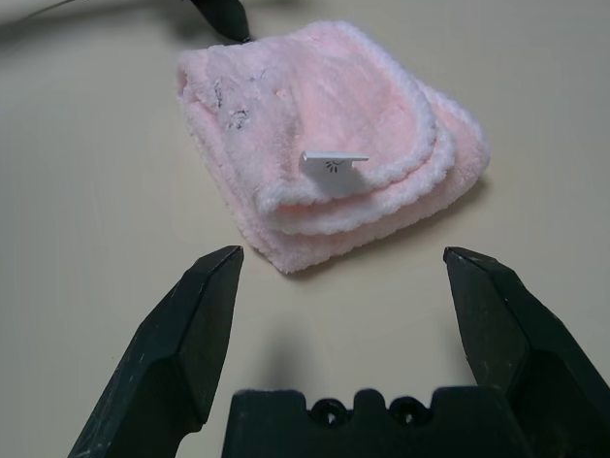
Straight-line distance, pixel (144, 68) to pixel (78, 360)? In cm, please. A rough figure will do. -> I'd say 23 cm.
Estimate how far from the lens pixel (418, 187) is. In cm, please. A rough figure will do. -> Its depth is about 19 cm.
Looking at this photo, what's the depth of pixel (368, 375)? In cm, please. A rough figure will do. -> Depth: 15 cm.
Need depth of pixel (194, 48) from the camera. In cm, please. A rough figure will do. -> I'd estimate 31 cm.
